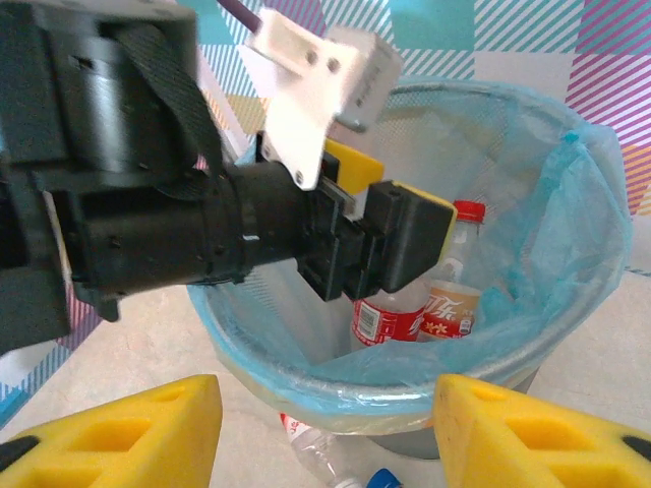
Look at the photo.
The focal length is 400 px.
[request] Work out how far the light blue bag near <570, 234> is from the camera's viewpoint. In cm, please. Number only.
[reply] 22.3
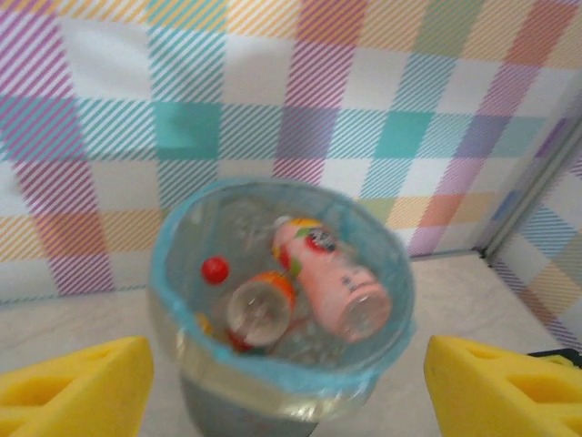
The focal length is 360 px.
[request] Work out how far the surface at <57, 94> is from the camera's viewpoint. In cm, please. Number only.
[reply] 41.3
